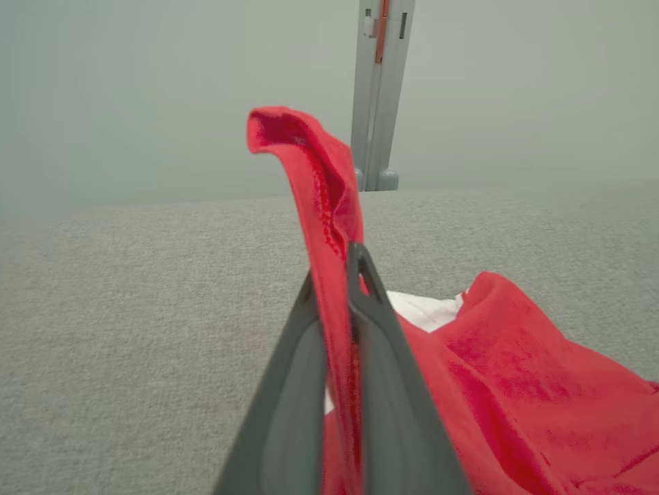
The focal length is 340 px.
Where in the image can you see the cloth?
(319, 185)

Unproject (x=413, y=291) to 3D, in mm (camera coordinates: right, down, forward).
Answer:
(58, 30, 230)

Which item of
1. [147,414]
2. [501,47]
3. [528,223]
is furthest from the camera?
[501,47]

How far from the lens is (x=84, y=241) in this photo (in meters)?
0.270

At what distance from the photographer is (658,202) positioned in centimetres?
34.9

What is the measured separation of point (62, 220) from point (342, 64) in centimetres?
43.1

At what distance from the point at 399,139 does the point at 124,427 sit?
1.879 feet

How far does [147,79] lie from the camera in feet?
1.605

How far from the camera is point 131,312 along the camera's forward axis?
213 millimetres

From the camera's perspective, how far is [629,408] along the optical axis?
6.16 inches

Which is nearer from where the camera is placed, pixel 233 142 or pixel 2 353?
pixel 2 353

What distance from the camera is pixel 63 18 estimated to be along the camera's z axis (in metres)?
0.424

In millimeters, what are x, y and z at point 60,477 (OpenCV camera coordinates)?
(-119, 102, 145)

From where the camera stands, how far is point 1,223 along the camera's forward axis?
29.5 cm

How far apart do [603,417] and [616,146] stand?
2.527ft

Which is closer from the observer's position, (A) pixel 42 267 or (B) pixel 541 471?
(B) pixel 541 471

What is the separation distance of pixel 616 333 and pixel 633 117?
27.00 inches

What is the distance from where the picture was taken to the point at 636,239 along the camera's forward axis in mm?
289
